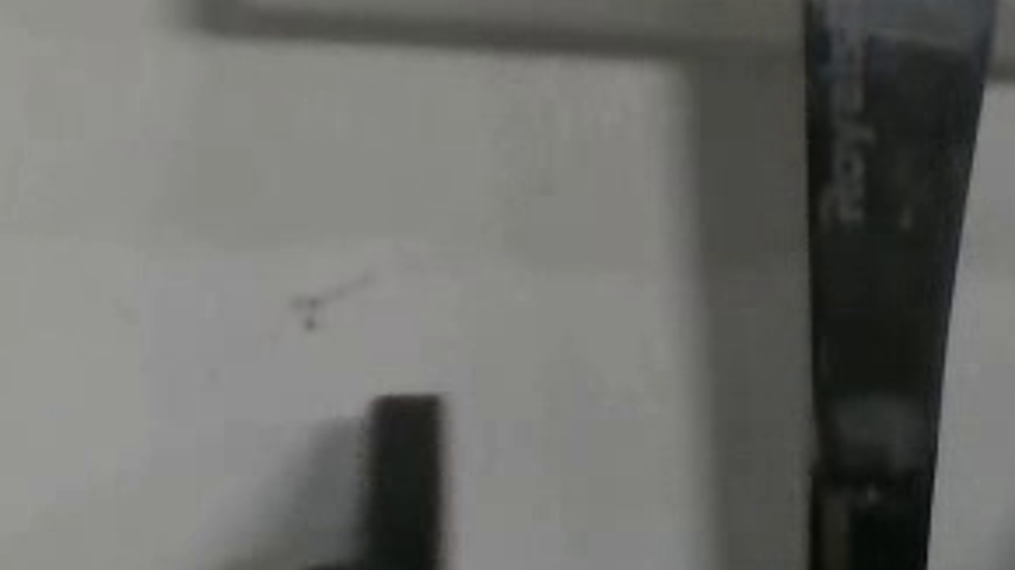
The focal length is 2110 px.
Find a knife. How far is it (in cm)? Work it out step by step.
Location: (897, 71)
Edges: (806, 59), (988, 59)
Span in the image = 988 - 806 = 182 px
Physical span ≈ 1.6 cm
Distance from the camera = focal length · physical span / span in the image = 2110 · 1.6 / 182 = 18.5 cm
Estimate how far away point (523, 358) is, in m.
0.194
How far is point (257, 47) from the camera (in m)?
0.196
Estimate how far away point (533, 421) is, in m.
0.193
